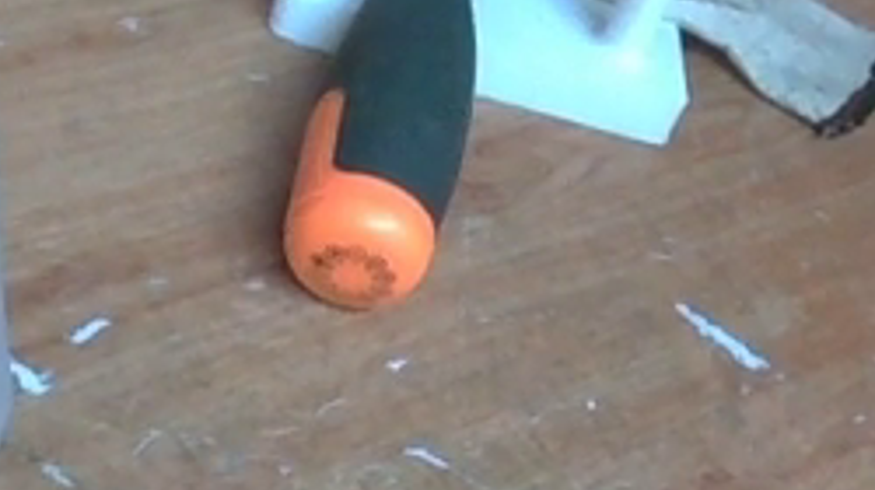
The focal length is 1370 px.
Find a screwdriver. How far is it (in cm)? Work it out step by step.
Pixel: (386, 134)
Endpoints: (334, 59), (473, 93)
Apparent span = √((473 − 334)² + (93 − 59)²) = 143 px
Actual span ≈ 3.4 cm
Depth = focal length × actual span ÷ apparent span = 1370 × 3.4 ÷ 143 = 32.6 cm
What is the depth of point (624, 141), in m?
0.392
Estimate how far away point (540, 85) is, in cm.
38.3
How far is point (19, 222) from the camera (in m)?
0.306
